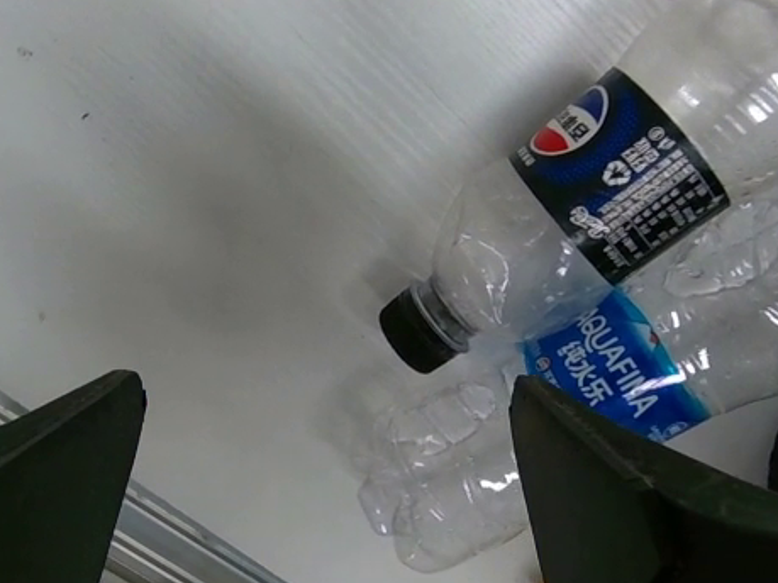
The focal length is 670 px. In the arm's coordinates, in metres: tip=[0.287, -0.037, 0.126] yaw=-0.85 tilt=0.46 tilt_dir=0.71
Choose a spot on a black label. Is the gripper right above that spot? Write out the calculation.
Black label: pixel (621, 178)
Where the gripper would land: (334, 230)
Offset right in the picture ≈ 0.082 m
Offset up in the picture ≈ 0.033 m
Picture right, in the arm's axes = (cos(yaw), sin(yaw)) = (cos(-0.85), sin(-0.85)) = (0.660, -0.751)
Picture up, in the arm's axes = (-sin(yaw), cos(yaw)) = (0.751, 0.660)
Move = offset right * picture right + offset up * picture up = 0.082 * (0.660, -0.751) + 0.033 * (0.751, 0.660) = (0.079, -0.040) m
Goal = tip + move = (0.287, -0.037) + (0.079, -0.040) = (0.366, -0.077) m
Length of the move = sqrt(0.079^2 + (-0.040)^2) = 0.089 m
Lined up (within 0.02 m)? 0.089 >= 0.02, so no
